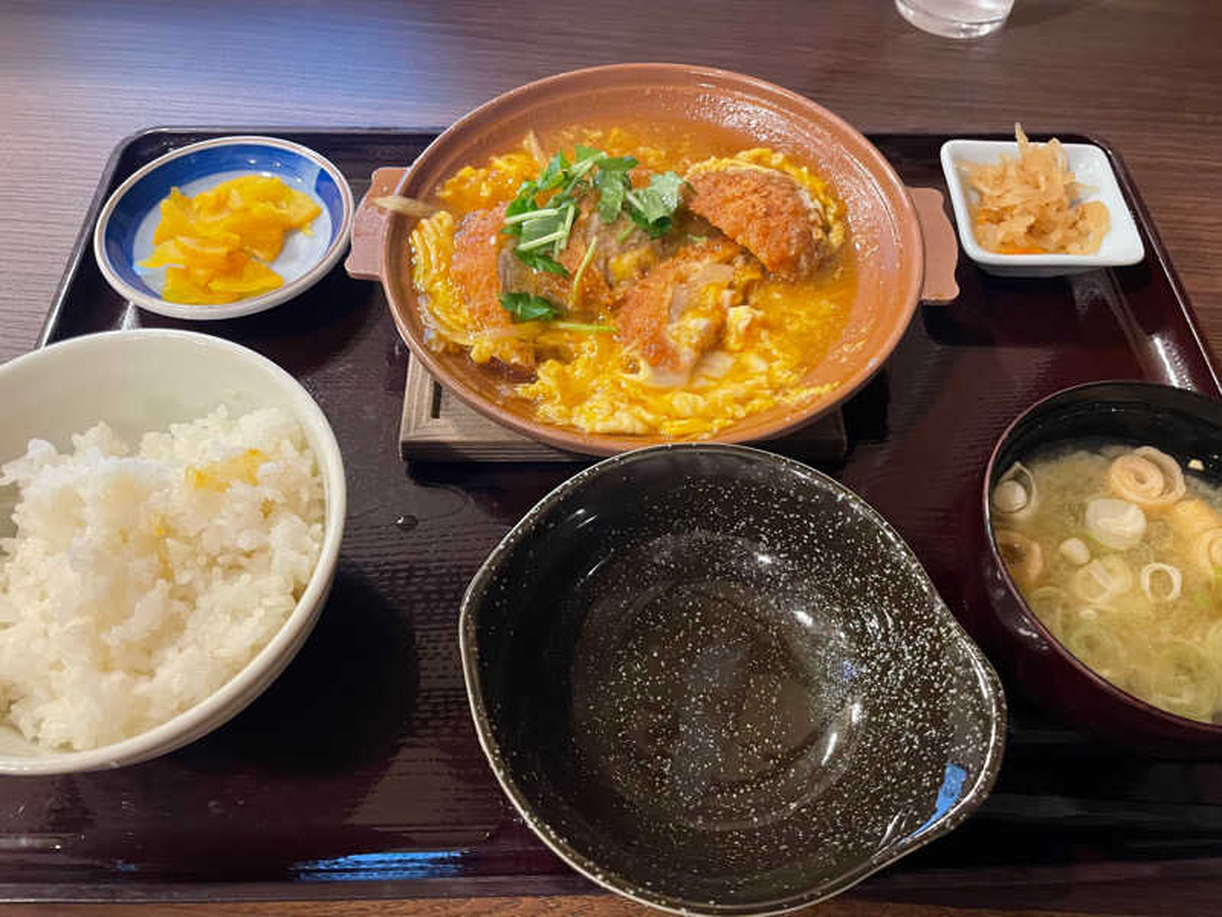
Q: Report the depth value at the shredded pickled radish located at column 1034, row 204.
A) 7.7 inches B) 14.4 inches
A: B)
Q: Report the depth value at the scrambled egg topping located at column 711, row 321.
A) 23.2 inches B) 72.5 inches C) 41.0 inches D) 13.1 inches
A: D)
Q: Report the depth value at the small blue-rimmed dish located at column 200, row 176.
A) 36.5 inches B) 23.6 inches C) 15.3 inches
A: C)
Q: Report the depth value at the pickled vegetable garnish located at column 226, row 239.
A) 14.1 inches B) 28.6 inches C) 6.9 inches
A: A)
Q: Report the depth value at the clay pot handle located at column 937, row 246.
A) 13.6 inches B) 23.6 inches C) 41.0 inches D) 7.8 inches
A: A)
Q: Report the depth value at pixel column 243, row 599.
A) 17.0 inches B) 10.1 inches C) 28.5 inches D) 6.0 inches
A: B)
